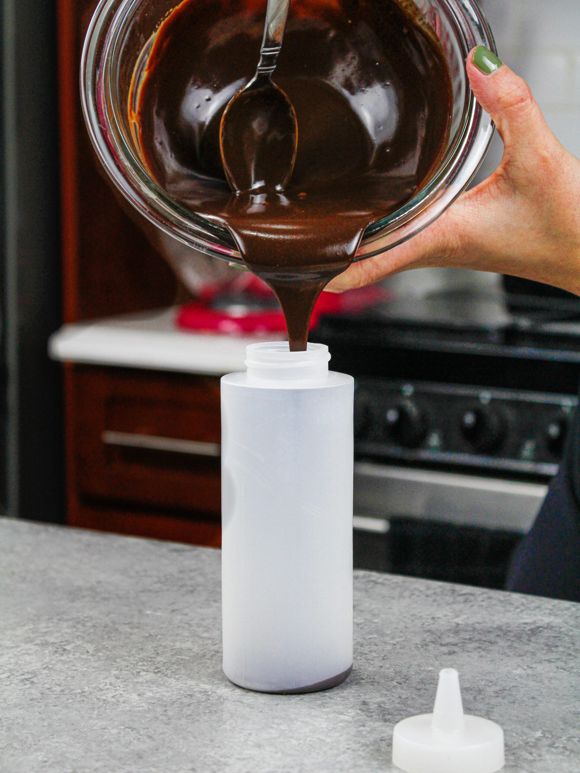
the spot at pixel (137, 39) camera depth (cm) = 82.1
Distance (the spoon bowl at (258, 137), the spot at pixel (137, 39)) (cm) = 8.3
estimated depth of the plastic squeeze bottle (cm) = 76.0
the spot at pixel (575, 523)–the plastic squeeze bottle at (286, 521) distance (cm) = 29.2
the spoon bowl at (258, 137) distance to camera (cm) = 82.9
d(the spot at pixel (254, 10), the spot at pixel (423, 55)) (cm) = 9.5
